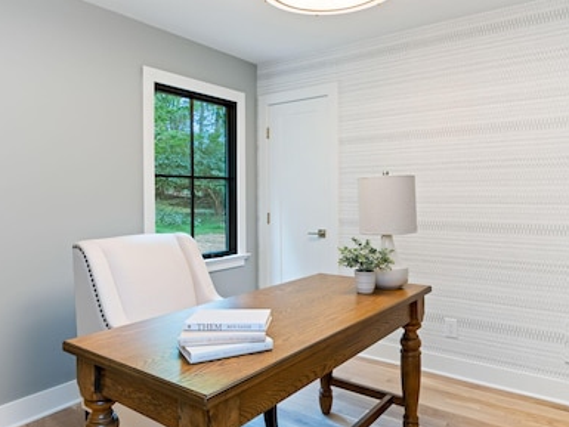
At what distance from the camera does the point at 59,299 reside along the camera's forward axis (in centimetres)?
272

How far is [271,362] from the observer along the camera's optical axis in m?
1.33

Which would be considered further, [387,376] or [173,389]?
[387,376]

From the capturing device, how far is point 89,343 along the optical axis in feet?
4.91

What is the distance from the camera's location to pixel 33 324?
2.60m

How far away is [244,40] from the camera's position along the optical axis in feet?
11.3

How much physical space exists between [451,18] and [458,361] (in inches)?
91.2

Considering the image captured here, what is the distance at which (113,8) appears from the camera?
2832 mm

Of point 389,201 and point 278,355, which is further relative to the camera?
point 389,201

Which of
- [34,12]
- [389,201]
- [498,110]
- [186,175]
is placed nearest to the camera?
[389,201]

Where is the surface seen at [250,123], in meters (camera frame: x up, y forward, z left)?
(0.81, 4.06, 0.31)

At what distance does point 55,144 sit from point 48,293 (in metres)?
0.86

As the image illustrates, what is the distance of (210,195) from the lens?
3763 mm

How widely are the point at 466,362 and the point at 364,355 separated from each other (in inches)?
29.7

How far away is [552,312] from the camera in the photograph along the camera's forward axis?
2.85m

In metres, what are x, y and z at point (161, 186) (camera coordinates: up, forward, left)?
(0.20, 3.33, 0.90)

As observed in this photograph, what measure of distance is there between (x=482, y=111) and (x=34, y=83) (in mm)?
2760

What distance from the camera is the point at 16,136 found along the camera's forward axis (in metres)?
2.46

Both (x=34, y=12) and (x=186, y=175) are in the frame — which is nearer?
(x=34, y=12)

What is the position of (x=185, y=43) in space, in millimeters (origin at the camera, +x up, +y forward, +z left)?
(1289, 3391, 751)

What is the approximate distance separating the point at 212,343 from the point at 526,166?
2387 millimetres

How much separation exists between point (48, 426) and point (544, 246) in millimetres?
3029

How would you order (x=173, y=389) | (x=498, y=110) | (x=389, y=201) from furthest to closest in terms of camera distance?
(x=498, y=110) > (x=389, y=201) > (x=173, y=389)
